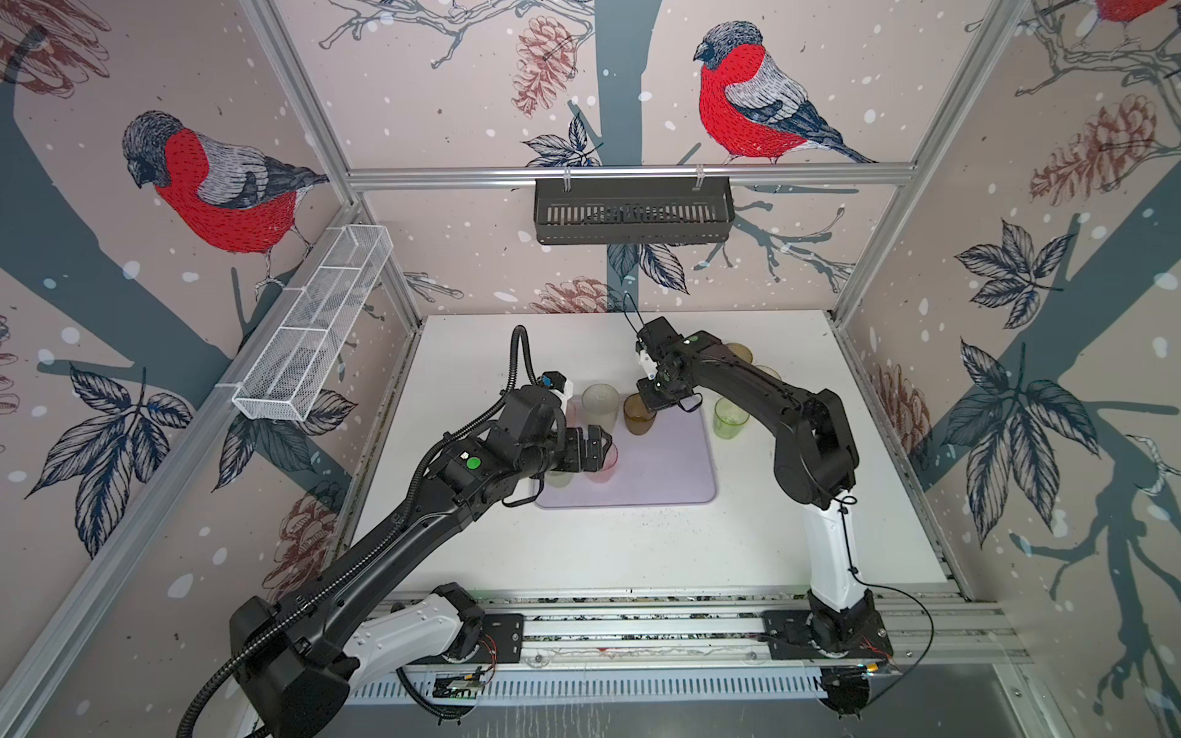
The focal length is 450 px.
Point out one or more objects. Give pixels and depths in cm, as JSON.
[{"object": "aluminium frame top rail", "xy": [355, 171], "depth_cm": 93.7}, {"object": "white wire mesh shelf", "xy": [283, 381], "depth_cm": 71.0}, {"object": "black hanging wire basket", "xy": [565, 214], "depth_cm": 94.7}]
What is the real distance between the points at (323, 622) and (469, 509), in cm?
15.2
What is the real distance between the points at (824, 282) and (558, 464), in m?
0.919
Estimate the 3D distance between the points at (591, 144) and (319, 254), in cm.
57.5
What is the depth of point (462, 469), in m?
0.506
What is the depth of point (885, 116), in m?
0.876
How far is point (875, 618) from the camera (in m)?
0.759
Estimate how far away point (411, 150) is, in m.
0.919
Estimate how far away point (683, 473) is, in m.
0.931
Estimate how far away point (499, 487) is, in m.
0.510
